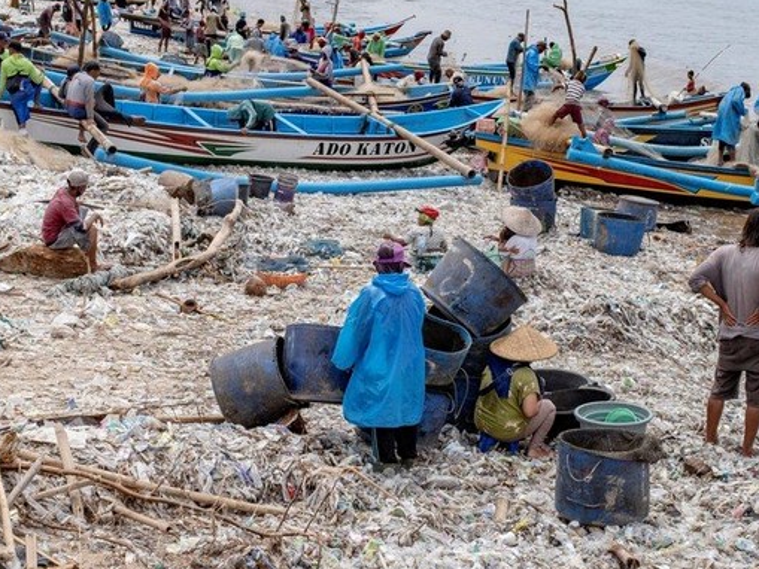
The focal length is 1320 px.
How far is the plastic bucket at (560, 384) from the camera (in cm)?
868.8
